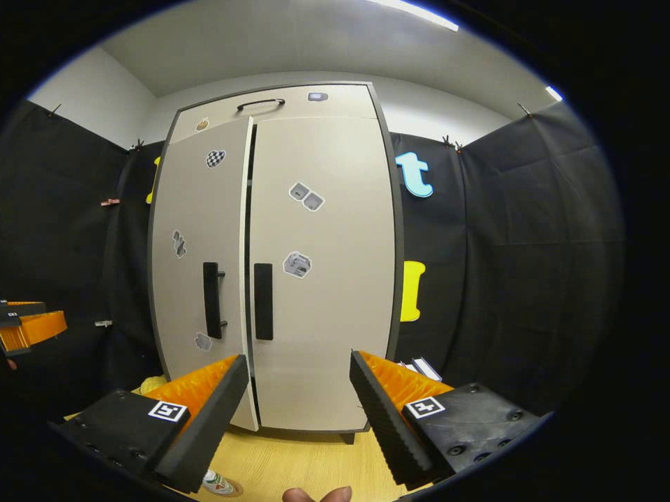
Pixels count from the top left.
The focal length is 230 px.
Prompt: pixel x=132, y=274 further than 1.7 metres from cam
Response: No

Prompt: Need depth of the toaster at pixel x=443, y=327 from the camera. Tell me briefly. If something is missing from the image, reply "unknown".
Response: unknown

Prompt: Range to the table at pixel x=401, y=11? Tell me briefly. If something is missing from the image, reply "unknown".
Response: unknown

